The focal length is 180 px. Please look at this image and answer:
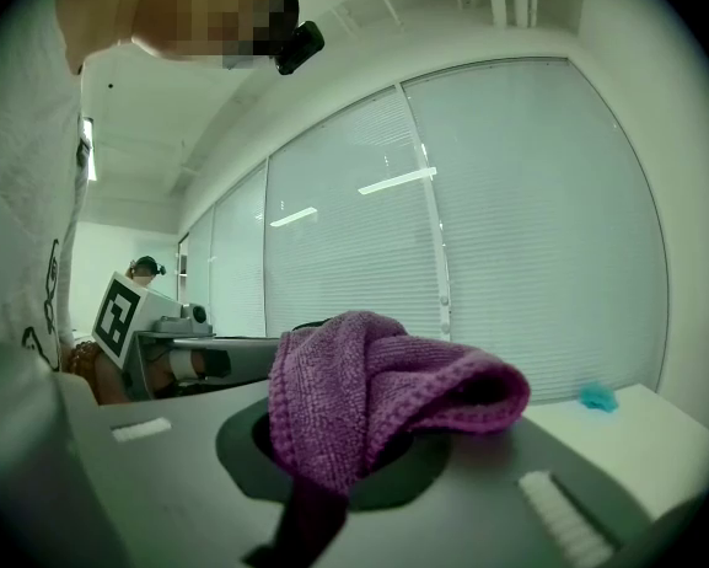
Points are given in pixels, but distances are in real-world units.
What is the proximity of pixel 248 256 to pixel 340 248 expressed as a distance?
0.90 m

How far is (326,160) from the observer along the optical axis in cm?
101.5

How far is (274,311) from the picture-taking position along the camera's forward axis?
1209 millimetres

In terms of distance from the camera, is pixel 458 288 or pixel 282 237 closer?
pixel 458 288

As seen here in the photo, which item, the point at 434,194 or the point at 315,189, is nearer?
the point at 434,194

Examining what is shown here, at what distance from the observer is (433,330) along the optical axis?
0.74 metres

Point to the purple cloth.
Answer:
(375, 382)

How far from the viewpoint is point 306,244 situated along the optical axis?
42.17 inches

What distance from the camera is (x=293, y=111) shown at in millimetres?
1177

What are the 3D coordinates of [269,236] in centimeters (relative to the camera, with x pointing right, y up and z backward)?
(-61.9, 34.6, -124.9)

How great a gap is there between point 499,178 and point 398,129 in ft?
1.84

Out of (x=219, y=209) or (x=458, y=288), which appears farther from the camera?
(x=219, y=209)

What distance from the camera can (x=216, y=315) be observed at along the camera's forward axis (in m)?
1.67

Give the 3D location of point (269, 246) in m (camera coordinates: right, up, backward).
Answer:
(-0.612, 0.271, -1.243)

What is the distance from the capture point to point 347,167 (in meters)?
0.94

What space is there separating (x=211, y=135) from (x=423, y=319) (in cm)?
339.5

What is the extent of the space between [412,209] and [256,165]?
1.50 meters

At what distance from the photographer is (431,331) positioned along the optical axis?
0.75 m
